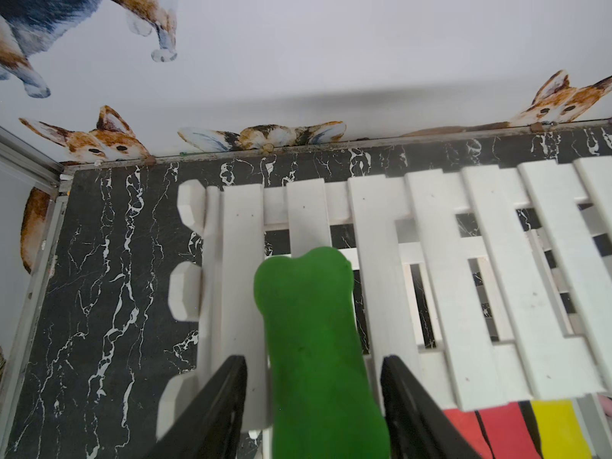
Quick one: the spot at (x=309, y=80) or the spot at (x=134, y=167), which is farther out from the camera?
spot at (x=134, y=167)
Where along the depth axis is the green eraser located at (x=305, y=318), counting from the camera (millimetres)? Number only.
92
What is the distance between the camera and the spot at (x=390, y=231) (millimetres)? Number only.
120
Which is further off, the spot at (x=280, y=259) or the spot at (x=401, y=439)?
spot at (x=280, y=259)
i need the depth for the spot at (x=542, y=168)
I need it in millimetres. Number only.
128
